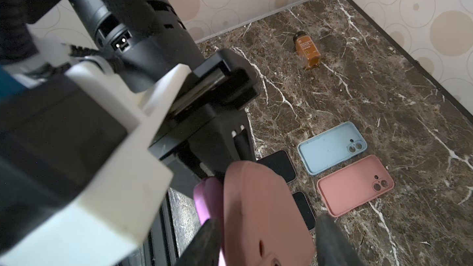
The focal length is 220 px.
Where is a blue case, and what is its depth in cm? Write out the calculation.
Position in the image: (338, 143)
Endpoints: (302, 161), (360, 133)
Size in the image = sqrt((360 - 302)^2 + (161 - 133)^2) = 64 px
True size ≈ 15.2 cm
Distance = focal length * true size / size in the image = 220 * 15.2 / 64 = 52.2 cm
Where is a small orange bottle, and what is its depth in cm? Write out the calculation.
Position in the image: (306, 48)
Endpoints: (297, 32), (315, 65)
Size in the image = sqrt((315 - 297)^2 + (65 - 32)^2) = 38 px
True size ≈ 11.0 cm
Distance = focal length * true size / size in the image = 220 * 11.0 / 38 = 63.7 cm
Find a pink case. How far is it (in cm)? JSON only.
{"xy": [275, 264], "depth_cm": 9.8}
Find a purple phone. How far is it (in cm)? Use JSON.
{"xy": [208, 190], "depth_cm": 12.2}
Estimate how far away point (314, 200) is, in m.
0.461
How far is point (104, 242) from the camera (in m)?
0.052
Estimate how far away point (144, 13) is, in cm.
13.1
